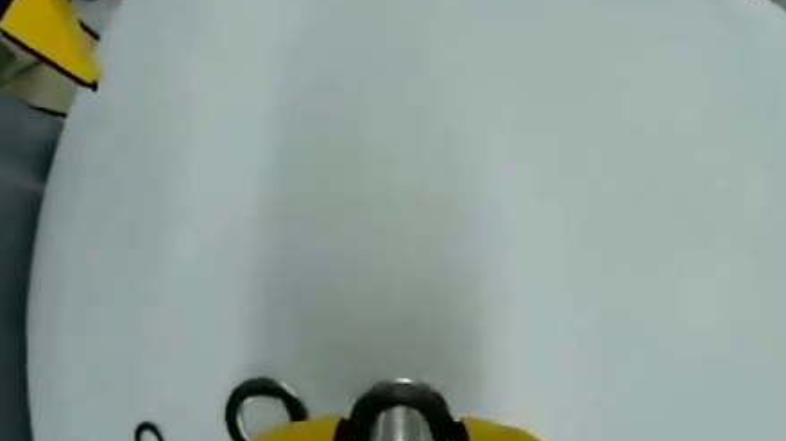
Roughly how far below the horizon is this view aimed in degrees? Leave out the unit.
71
